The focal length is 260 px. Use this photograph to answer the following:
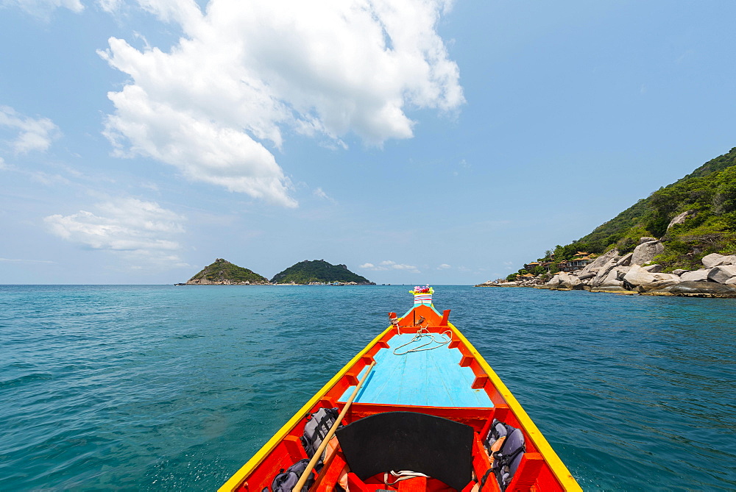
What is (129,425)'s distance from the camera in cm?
613

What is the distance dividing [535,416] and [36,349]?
69.8 ft

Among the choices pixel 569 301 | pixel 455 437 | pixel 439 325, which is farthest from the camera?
pixel 569 301

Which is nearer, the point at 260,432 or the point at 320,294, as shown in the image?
the point at 260,432

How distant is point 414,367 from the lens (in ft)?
21.1

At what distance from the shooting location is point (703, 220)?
3862 cm

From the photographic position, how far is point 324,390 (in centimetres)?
460

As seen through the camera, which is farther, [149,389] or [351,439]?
[149,389]

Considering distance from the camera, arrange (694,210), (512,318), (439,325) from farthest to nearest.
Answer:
(694,210)
(512,318)
(439,325)

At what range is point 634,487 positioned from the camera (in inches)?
162

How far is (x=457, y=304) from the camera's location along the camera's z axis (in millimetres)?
35125

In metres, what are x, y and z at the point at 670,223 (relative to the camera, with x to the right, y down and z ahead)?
(52.36, -3.95, 45.19)

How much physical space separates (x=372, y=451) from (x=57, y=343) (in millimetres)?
20066

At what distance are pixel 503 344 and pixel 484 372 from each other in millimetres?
8774

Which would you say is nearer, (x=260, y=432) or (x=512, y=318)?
(x=260, y=432)

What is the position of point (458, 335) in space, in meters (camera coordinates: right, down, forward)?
(2.91, 2.88, 8.36)

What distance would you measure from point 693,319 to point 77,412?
99.0 feet

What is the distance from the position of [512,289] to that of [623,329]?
69.6 m

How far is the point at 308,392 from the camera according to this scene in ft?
24.9

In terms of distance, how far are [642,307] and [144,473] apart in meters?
34.3

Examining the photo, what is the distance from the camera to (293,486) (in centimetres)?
291

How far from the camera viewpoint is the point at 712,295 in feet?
91.2

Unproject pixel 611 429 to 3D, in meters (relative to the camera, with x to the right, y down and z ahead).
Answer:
(5.21, 3.93, 5.59)
